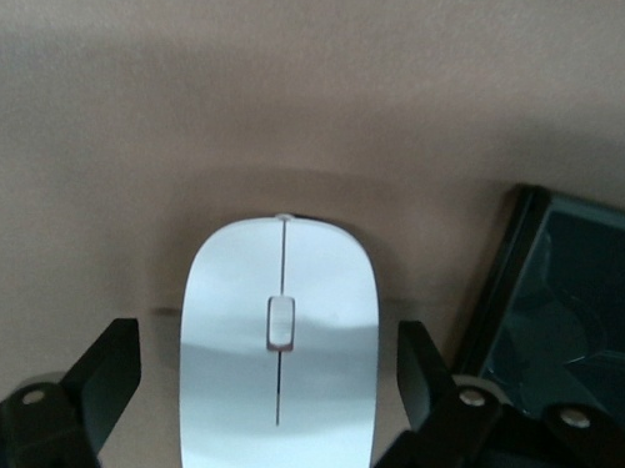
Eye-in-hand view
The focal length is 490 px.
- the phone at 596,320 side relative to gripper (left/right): right
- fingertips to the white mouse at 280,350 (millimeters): 38
